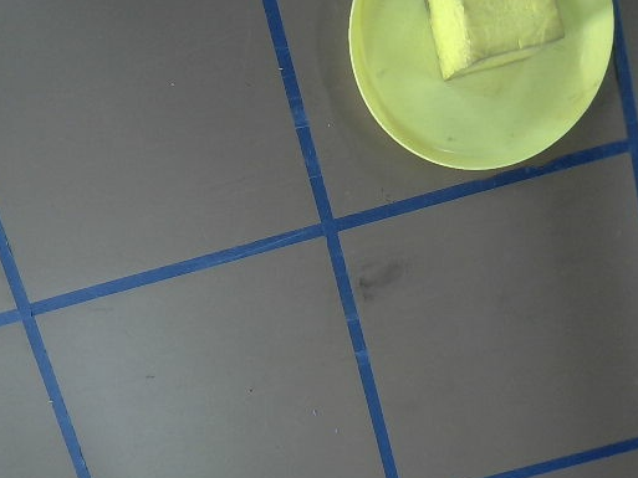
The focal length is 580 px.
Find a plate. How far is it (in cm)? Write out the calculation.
Pixel: (493, 117)
Endpoints: (357, 84), (600, 84)
Apparent size = 600 - 357 = 243 px
Actual size ≈ 17.1 cm
Depth = focal length × actual size / apparent size = 580 × 17.1 / 243 = 40.8 cm
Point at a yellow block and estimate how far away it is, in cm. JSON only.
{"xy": [479, 32], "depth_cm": 35.7}
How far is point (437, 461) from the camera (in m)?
0.473
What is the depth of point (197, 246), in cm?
44.0
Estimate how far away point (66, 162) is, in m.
0.428
